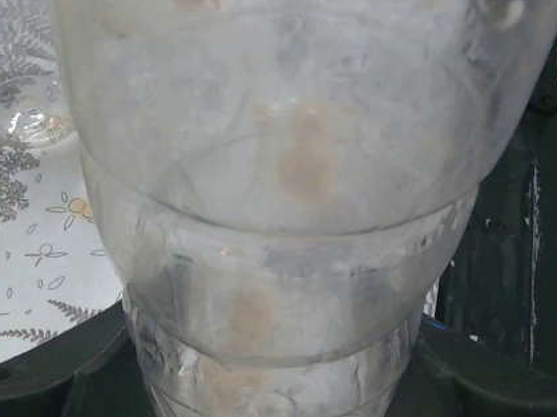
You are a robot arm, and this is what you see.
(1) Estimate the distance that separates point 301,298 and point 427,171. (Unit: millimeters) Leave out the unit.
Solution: 22
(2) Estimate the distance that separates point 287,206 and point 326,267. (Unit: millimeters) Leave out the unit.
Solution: 10
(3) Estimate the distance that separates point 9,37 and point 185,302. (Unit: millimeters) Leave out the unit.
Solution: 225
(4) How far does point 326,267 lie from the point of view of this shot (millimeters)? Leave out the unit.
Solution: 65
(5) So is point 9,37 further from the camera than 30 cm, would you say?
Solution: Nope.
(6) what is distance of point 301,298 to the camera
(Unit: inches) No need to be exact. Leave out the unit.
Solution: 3
